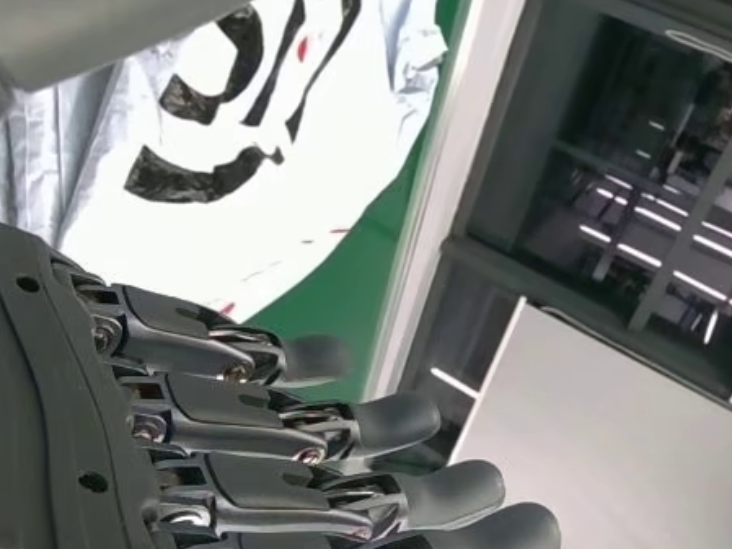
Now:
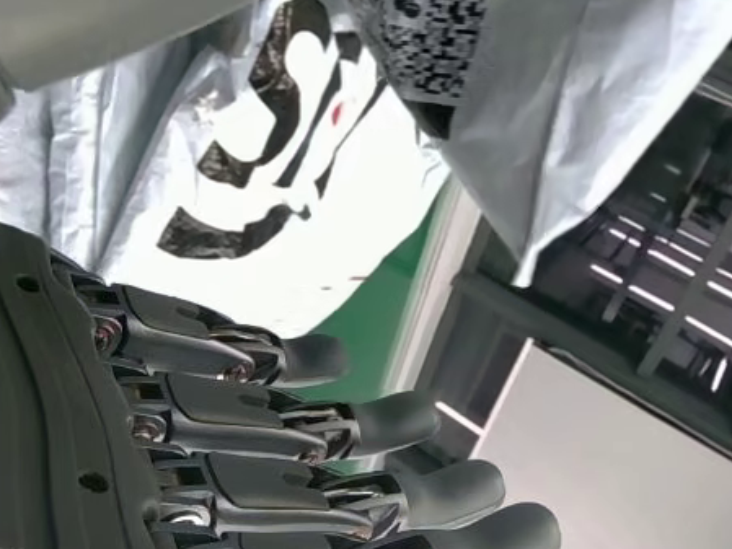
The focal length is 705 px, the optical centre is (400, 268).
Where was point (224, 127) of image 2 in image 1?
[183, 60]
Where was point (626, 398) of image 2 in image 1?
[620, 352]
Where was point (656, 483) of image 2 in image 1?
[651, 436]
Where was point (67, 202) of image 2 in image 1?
[29, 148]
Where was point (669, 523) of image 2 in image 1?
[666, 475]
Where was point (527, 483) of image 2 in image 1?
[525, 443]
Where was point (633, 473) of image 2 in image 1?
[629, 428]
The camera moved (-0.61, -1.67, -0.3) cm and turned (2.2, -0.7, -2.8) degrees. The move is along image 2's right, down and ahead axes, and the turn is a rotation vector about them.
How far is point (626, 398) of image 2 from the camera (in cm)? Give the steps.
In image 1: (620, 352)
Lens distortion: small
Corrected for the turn = (620, 352) rotated by (-2.2, 0.7, 2.8) degrees = (626, 391)
Shift in y = 391 - 398 = -7 px, too small to triangulate
Depth ≈ 226.1 cm
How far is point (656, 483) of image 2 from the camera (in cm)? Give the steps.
In image 1: (651, 436)
Lens distortion: small
Corrected for the turn = (651, 436) rotated by (-2.2, 0.7, 2.8) degrees = (654, 478)
Shift in y = 478 - 483 = -5 px, too small to triangulate
Depth ≈ 227.1 cm
